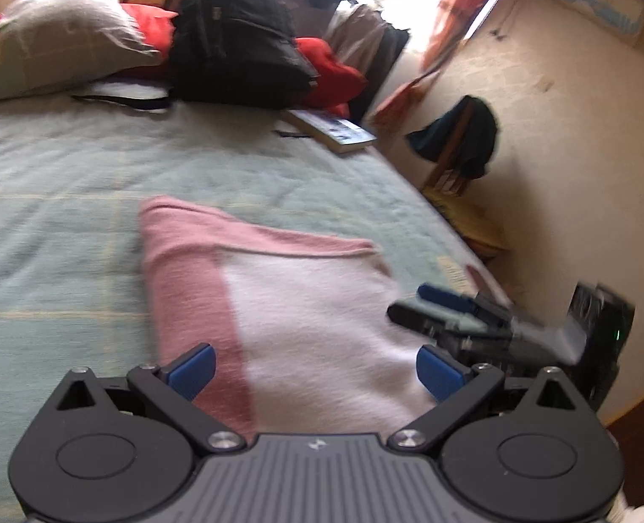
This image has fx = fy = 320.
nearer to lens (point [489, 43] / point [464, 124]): Point [464, 124].
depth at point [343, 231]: 0.44 m.
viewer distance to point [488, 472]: 0.05 m.
